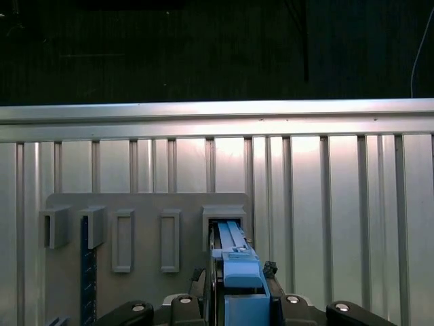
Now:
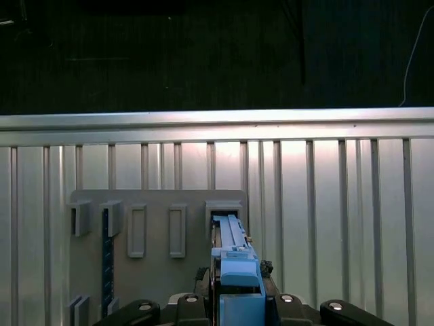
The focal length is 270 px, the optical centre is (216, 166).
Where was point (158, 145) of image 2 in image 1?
[149, 141]
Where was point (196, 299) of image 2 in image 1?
on the gripper
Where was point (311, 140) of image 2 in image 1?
[326, 135]
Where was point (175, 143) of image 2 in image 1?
[169, 139]
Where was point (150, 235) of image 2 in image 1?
[140, 246]
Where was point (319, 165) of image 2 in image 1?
[335, 164]
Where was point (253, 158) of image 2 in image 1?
[260, 156]
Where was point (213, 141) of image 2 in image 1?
[213, 137]
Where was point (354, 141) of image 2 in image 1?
[375, 137]
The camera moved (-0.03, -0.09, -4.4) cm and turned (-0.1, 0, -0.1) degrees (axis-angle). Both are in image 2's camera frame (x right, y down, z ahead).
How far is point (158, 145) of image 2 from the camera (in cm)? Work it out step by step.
In image 1: (149, 141)
Lens distortion: small
Corrected for the turn = (149, 141) rotated by (0.1, 0, 0.1) degrees = (149, 140)
Disparity in x = 149 − 158 = -9 px, too small to triangulate
Depth ≈ 32.2 cm
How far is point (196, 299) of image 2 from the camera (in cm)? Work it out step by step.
In image 1: it moves with the camera, so can't triangulate
Depth ≈ 11.8 cm
